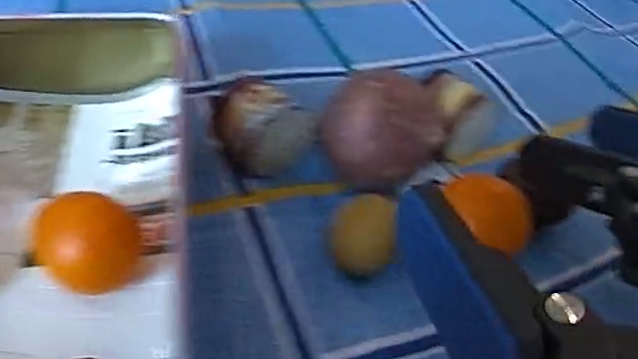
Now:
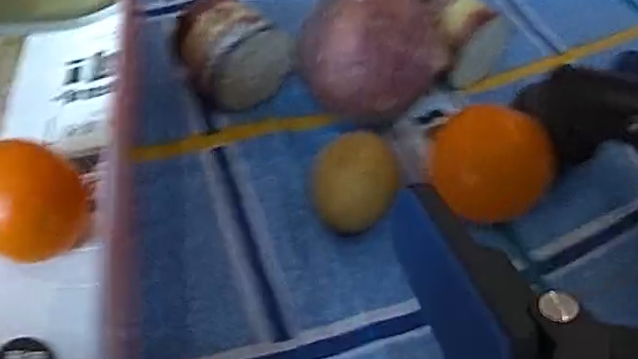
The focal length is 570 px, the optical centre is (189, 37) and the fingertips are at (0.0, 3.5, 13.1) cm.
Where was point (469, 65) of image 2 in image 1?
[461, 142]
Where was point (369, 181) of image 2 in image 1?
[377, 235]
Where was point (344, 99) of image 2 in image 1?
[358, 167]
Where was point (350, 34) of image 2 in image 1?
[364, 114]
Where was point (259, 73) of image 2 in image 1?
[287, 145]
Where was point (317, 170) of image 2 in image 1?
[334, 226]
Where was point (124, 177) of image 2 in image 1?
[185, 226]
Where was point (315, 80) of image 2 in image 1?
[334, 152]
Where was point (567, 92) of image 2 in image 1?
[544, 164]
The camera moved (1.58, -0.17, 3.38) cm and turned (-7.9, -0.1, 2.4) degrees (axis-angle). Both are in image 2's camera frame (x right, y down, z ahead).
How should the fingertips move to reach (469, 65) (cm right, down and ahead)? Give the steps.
Match in image 1: (461, 142)
Lens distortion: too large to triangulate
Depth by eye ≈ 19.2 cm
Right of the camera ≈ 10.3 cm
Down from the camera ≈ 1.0 cm
Offset = (right, down, depth) - fingertips = (10.3, 1.0, 19.2) - (0.0, 3.5, 13.1) = (10.3, -2.5, 6.1) cm
Would the fingertips close on that exact spot? no
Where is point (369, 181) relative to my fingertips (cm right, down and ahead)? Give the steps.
Match in image 1: (377, 235)
Lens distortion: too large to triangulate
Depth by eye ≈ 14.7 cm
Right of the camera ≈ 4.9 cm
Down from the camera ≈ 3.9 cm
Offset = (right, down, depth) - fingertips = (4.9, 3.9, 14.7) - (0.0, 3.5, 13.1) = (4.9, 0.4, 1.6) cm
Would the fingertips close on that exact spot? maybe
